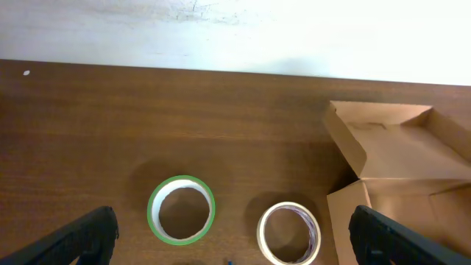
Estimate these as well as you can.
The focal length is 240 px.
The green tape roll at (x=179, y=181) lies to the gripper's left.
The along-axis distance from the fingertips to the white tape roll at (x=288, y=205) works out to 21 centimetres.
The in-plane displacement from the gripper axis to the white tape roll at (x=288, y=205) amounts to 8 centimetres right and 19 centimetres down.
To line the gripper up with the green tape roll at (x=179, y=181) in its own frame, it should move 8 centimetres left and 14 centimetres down.
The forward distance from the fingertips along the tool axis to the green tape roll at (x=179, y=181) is 20 centimetres.
